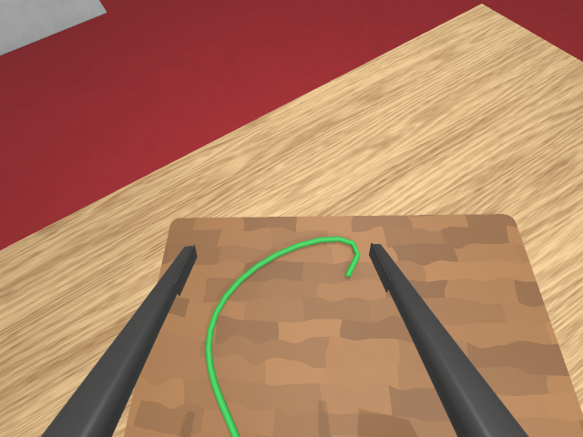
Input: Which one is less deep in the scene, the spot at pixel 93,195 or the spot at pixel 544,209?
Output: That would be the spot at pixel 544,209.
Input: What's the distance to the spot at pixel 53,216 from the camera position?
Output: About 115.1 cm from the camera.
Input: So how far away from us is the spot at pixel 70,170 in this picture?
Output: Approximately 124.6 cm.
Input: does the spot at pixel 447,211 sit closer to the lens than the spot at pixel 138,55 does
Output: Yes.
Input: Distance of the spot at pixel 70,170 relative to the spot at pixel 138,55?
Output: About 84.2 cm apart.
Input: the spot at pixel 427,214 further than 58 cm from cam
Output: No.
